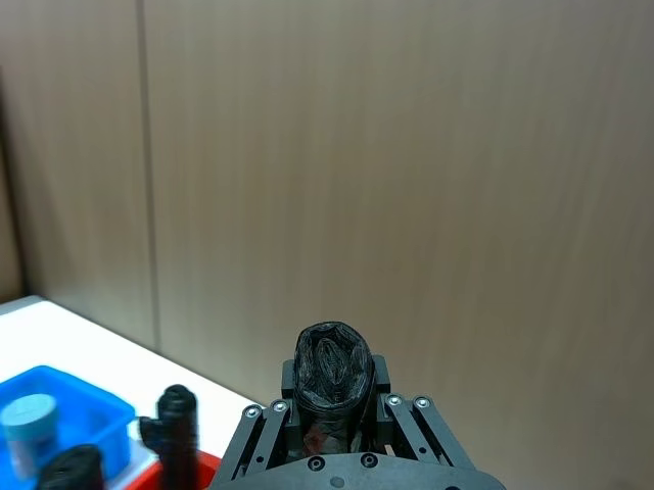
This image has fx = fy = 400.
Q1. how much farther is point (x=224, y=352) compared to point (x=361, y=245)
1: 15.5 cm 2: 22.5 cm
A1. 1

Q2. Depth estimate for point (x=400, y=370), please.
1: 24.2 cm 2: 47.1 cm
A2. 2

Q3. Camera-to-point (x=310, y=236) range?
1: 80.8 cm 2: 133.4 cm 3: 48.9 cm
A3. 3

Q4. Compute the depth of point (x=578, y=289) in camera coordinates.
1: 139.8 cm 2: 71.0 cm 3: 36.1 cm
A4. 3

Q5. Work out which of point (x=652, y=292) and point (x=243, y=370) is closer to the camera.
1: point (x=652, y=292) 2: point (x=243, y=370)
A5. 1

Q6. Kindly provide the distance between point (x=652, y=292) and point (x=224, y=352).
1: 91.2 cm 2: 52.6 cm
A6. 2

